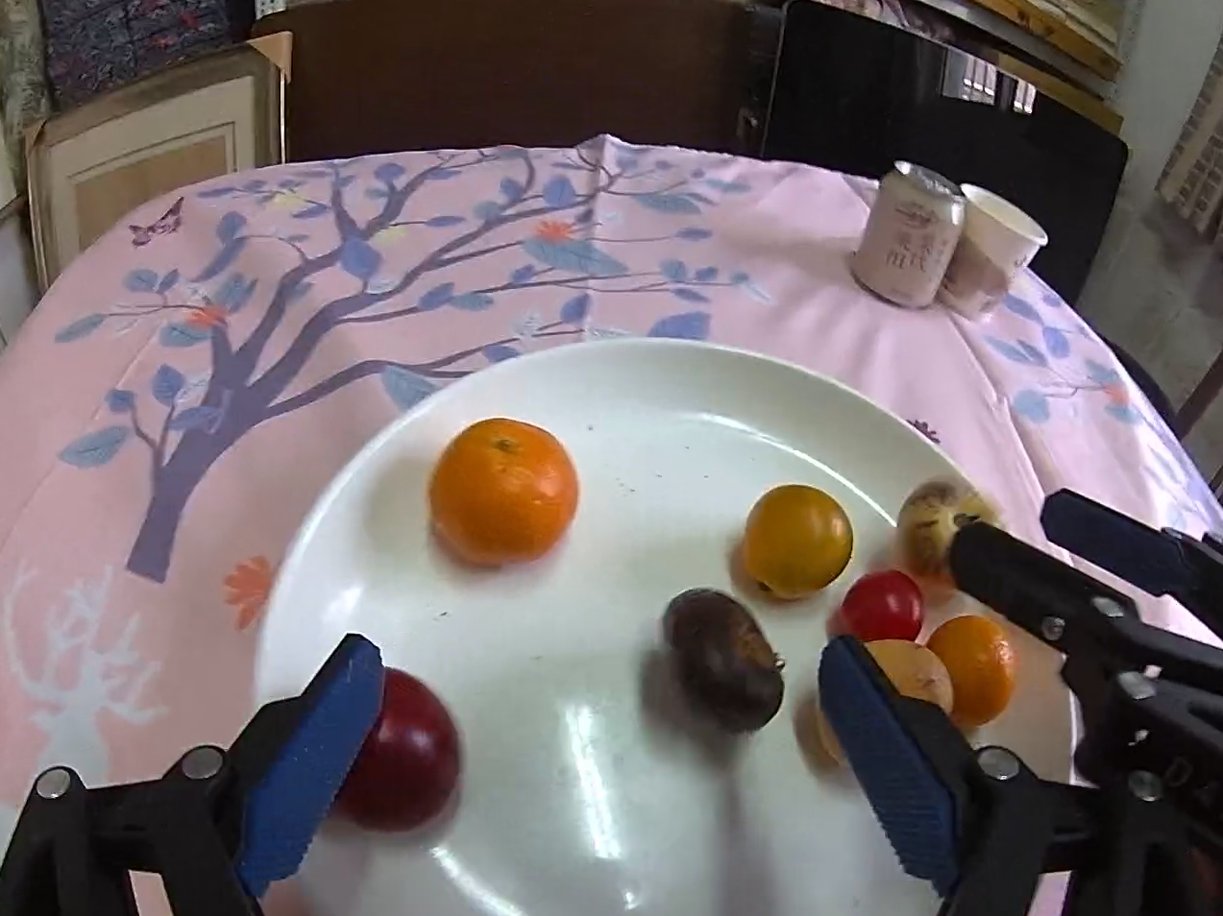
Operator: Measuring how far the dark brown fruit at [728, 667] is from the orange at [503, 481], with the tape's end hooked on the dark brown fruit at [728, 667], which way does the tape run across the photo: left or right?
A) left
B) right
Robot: A
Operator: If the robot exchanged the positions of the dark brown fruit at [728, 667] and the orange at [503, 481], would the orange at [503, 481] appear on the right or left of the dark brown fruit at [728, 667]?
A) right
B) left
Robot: A
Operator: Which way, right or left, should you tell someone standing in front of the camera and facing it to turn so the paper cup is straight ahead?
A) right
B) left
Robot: B
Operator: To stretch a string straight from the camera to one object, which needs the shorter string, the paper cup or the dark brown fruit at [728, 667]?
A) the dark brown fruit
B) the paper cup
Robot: A
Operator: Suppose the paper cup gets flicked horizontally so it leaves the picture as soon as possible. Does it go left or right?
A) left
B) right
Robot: B
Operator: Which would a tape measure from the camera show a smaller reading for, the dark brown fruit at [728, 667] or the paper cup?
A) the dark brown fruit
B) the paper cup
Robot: A
